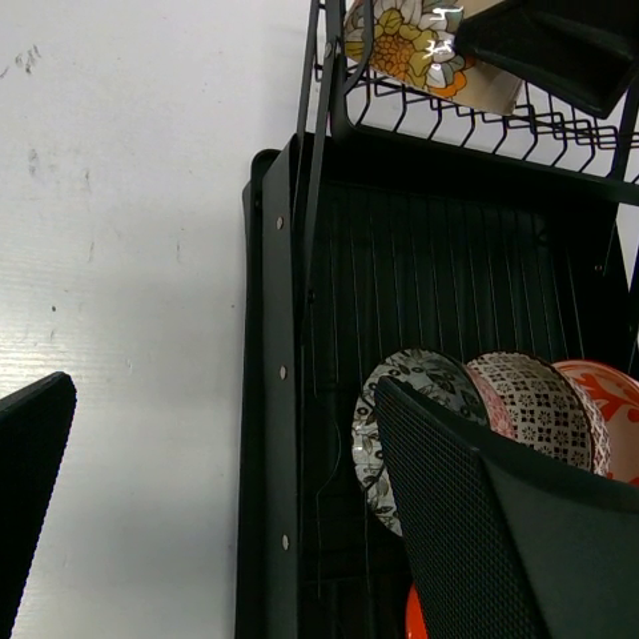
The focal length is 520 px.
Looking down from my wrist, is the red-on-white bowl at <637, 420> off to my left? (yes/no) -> No
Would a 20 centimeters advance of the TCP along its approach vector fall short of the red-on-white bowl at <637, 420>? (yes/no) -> No
